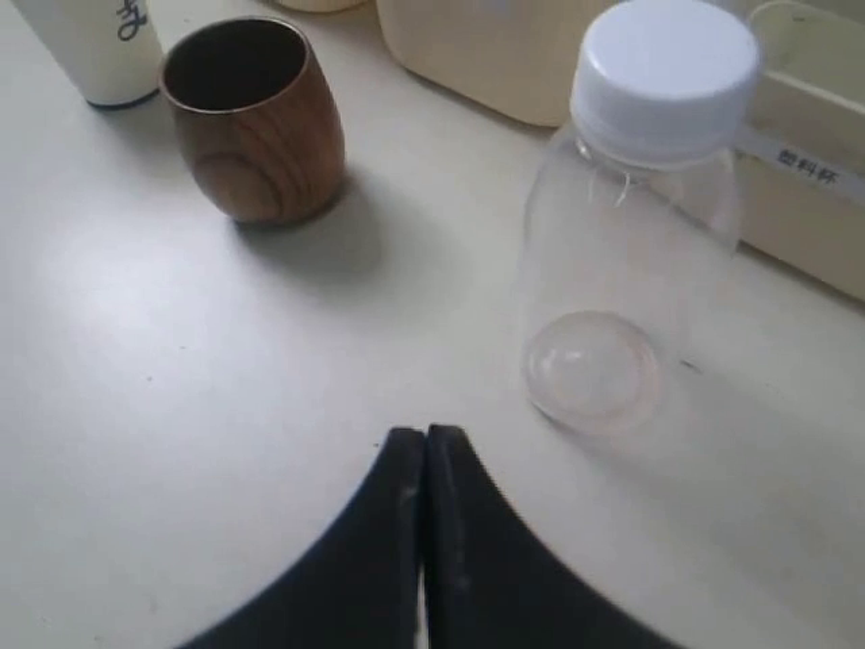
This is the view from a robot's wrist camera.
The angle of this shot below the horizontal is 57 degrees.
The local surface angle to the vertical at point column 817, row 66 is 5 degrees.
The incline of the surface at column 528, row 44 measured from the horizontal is 87 degrees.
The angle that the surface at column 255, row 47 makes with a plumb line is 6 degrees.
